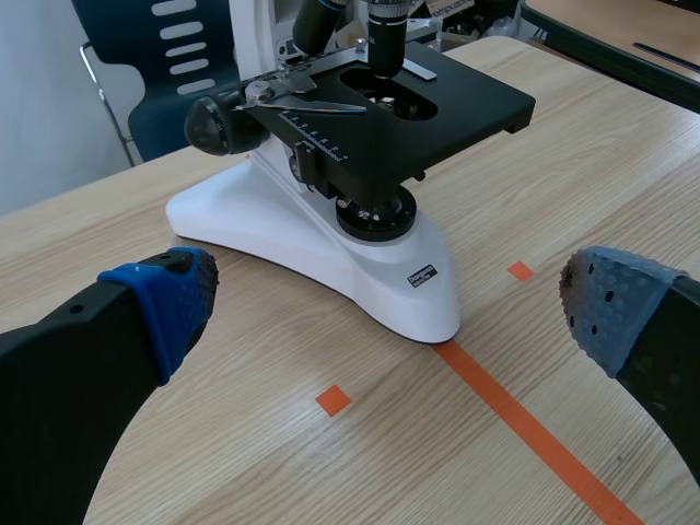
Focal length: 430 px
**Question:** Which one is more in the foreground, the point at (70, 186) or the microscope at (361, 219)?
a: the microscope at (361, 219)
b: the point at (70, 186)
**Answer:** a

**Question:** camera to the point at (270, 316) longer than camera to the point at (501, 488)?
a: Yes
b: No
**Answer:** a

**Question:** Tell me the distance from the viewpoint to the point at (260, 307).
a: 81 cm
b: 39 cm
**Answer:** b

**Question:** Between the microscope at (361, 219) and the point at (70, 186), what's the distance?
a: 111 cm
b: 57 cm
**Answer:** a

**Question:** Is the point at (588, 109) farther from the camera than the point at (358, 242), or is it the other way around?
a: the point at (358, 242)
b: the point at (588, 109)
**Answer:** b

